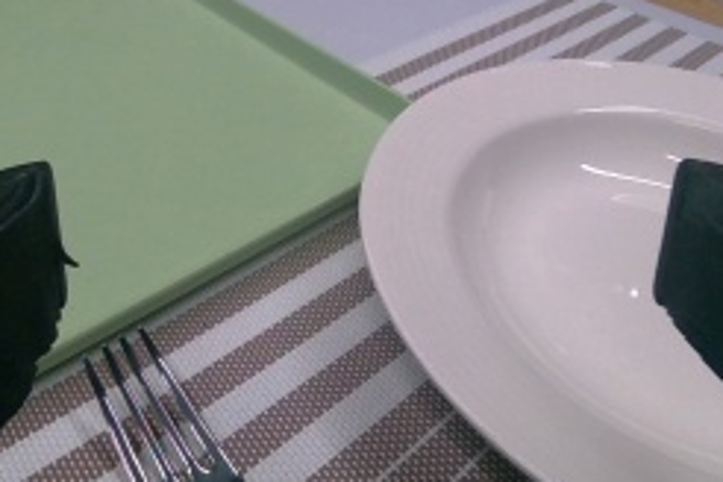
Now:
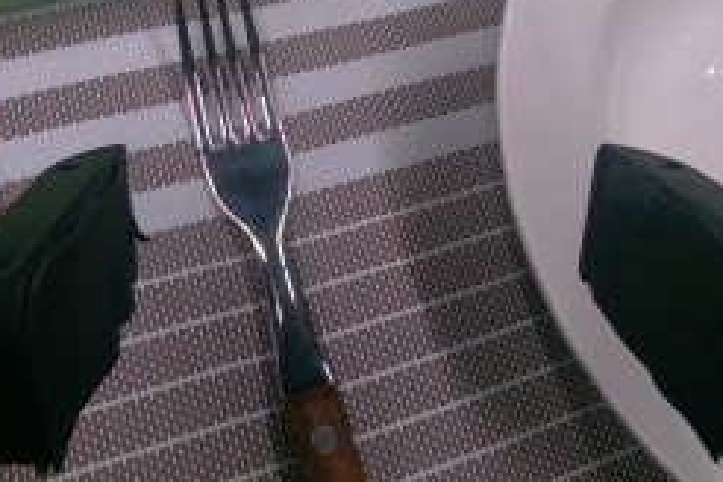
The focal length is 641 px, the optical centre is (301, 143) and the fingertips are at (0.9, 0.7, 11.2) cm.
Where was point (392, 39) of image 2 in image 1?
[295, 336]
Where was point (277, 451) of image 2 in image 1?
out of view
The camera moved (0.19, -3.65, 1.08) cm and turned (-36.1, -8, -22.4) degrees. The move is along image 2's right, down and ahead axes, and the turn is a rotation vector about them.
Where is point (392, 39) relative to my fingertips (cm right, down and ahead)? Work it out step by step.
Same point in image 1: (295, 336)
Lens distortion: small
Without the rotation = (295, 336) rotated by (36.1, 8, 22.4) degrees = (393, -71)
Shift in y = -71 - 39 = -110 px
Pixels from centre = -71 - 143 = -214 px
Depth = (focal length * move down - pixels from centre * move ahead) / shift = (641 * (-3.65) - (-214) * 1.08) / (-110) = (-2339.65 - (-231.12)) / (-110) = -2108.53 / (-110) = 19.2 cm
Right of the camera = (x - centre x) * depth / focal length = (392 - 301) * 19.2 / 641 = 2.7 cm
Down from the camera = (y - centre y) * depth / focal length = (39 - 143) * 19.2 / 641 = -3.1 cm
From the fingertips = (right, down, depth) - fingertips = (2.7, -3.1, 19.2) - (0.9, 0.7, 11.2) = (1.8, -3.8, 8.0) cm
Between the fingers? no
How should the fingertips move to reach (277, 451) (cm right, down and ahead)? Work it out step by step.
Same point in image 1: out of view, so can't triangulate
Depth by eye ≈ 15.7 cm
Right of the camera = (x - centre x) * depth / focal length = (277 - 301) * 15.7 / 641 = -0.6 cm
Down from the camera = (y - centre y) * depth / focal length = (451 - 143) * 15.7 / 641 = 7.5 cm
From the fingertips = (right, down, depth) - fingertips = (-0.6, 7.5, 15.7) - (0.9, 0.7, 11.2) = (-1.5, 6.8, 4.5) cm
Between the fingers? no
